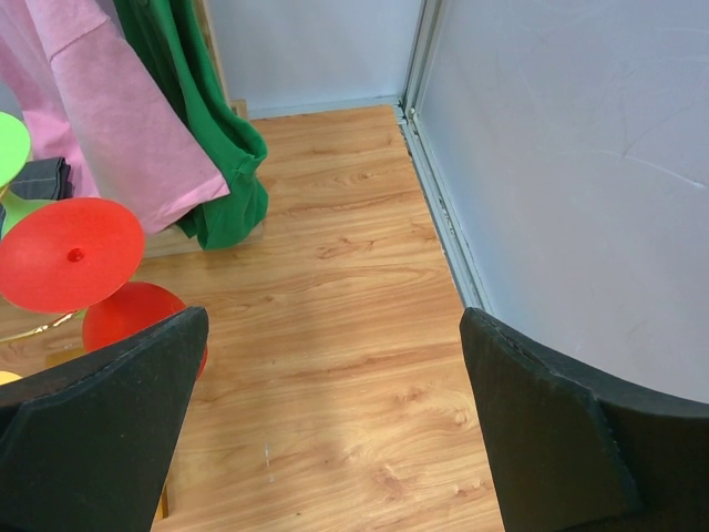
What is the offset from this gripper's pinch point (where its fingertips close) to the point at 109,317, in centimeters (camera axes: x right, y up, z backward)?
(-15.9, -1.8, -14.2)

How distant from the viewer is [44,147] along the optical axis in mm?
634

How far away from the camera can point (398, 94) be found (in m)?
0.808

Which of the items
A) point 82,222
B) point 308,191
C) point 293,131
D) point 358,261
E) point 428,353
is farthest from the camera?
point 293,131

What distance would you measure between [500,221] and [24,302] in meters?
0.525

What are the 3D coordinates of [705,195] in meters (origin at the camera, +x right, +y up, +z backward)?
(0.248, 0.047, -0.299)

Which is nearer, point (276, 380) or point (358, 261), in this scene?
point (276, 380)

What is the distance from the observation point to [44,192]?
59.1 centimetres

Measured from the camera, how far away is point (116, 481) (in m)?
0.094

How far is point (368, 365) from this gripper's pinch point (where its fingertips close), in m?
0.428

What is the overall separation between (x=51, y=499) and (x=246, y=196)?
401mm

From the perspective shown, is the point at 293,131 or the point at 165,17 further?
the point at 293,131

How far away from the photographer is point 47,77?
49.8 cm

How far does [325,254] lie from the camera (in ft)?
2.068

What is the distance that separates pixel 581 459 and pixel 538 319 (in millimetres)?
496

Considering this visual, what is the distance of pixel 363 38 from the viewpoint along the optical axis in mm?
689

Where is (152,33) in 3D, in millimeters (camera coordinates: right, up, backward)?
(-144, 166, -308)

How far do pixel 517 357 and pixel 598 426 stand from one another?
0.107 ft

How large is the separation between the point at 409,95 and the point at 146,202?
1.819 ft

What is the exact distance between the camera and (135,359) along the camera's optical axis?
101 mm

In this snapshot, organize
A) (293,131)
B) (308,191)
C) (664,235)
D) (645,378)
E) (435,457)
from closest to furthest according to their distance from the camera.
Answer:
(664,235)
(645,378)
(435,457)
(308,191)
(293,131)

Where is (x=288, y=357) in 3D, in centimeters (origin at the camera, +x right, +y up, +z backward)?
(-8.1, -12.2, -55.8)

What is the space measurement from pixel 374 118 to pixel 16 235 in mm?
624

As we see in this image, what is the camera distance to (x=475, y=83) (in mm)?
585

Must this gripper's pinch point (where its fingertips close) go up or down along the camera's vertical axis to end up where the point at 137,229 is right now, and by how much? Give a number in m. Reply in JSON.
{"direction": "up", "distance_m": 0.038}

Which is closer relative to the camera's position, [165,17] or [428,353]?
[165,17]

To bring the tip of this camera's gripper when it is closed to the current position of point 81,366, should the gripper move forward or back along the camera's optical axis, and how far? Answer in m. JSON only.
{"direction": "back", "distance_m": 0.056}
